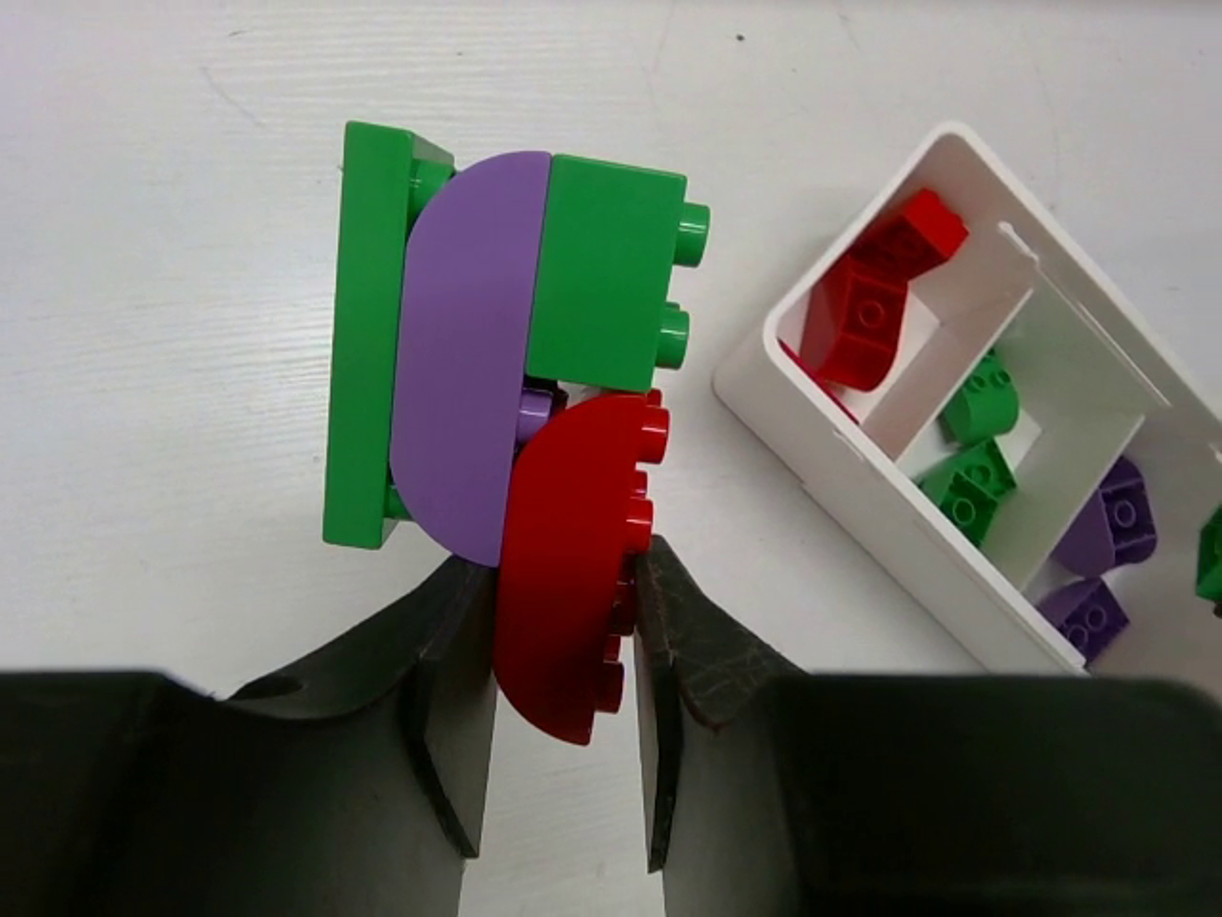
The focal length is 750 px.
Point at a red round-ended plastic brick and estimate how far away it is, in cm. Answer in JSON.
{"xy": [579, 514], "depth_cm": 12.0}
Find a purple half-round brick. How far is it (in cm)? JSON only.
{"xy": [472, 243], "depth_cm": 10.8}
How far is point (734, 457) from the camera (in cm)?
38.6
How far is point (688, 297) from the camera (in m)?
0.387
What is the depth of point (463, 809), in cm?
10.0
